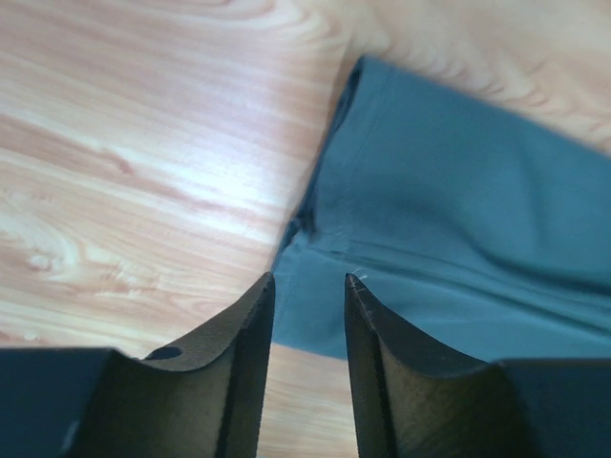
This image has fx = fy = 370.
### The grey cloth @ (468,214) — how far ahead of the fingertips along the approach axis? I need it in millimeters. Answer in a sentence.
Measured along the approach axis, the fingertips are short of the grey cloth @ (468,214) by 92 mm.

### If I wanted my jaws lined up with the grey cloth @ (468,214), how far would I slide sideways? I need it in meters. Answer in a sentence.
The left-right offset of the grey cloth @ (468,214) with respect to the end effector is 0.107 m right.

